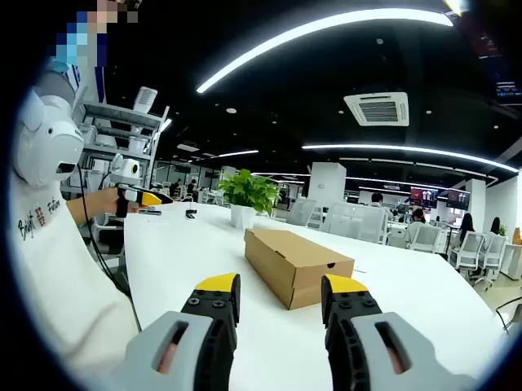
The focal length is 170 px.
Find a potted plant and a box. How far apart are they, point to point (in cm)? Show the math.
Potted plant: at (250, 195), depth ≈ 92.4 cm
Box: at (292, 264), depth ≈ 27.4 cm
Gap across the image ≈ 20.6 cm
Depth gap = 92.4 − 27.4 = 65.0 cm
Distance = √(gap across the image² + depth gap²) = √(20.6² + 65.0²) = 68.2 cm
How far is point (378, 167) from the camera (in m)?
4.926
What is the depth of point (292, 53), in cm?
159.1
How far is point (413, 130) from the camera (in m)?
2.374
